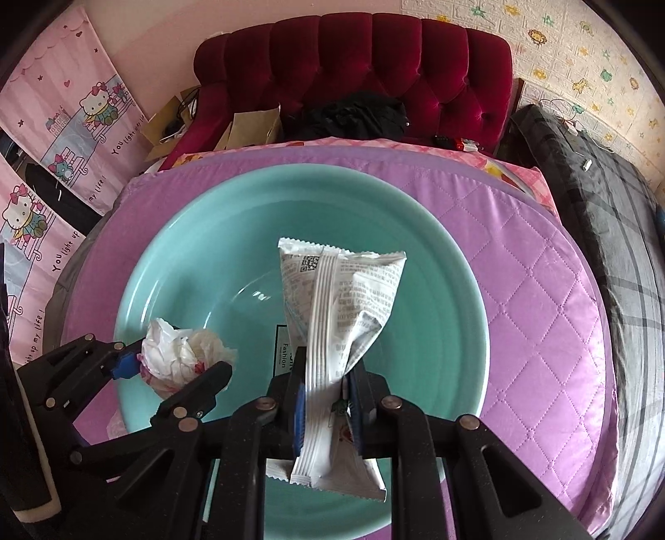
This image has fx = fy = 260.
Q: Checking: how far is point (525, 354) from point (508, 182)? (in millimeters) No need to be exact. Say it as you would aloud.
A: Two hundred fifty-seven millimetres.
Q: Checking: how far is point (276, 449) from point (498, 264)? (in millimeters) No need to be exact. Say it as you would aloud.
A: Two hundred sixty-five millimetres.
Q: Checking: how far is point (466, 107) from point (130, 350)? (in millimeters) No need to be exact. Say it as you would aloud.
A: One thousand ninety-four millimetres.
